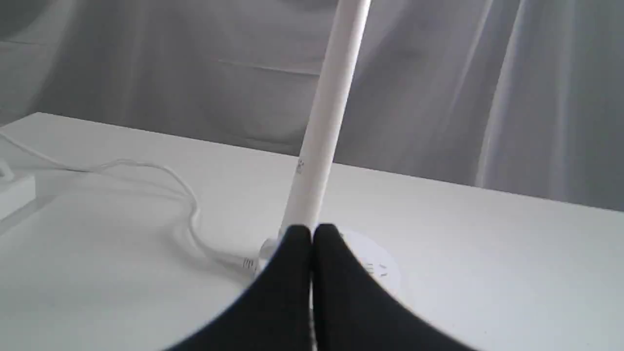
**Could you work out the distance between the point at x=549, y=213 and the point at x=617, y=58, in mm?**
As the crow flies, the point at x=549, y=213 to the point at x=617, y=58 is 751 mm.

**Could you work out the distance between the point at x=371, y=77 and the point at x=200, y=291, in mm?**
As the crow flies, the point at x=371, y=77 to the point at x=200, y=291 is 941 mm.

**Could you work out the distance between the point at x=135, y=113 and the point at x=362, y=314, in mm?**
As the crow flies, the point at x=135, y=113 to the point at x=362, y=314 is 1403 mm.

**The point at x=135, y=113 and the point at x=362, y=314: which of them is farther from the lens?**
In terms of distance to the camera, between the point at x=135, y=113 and the point at x=362, y=314 the larger belongs to the point at x=135, y=113.

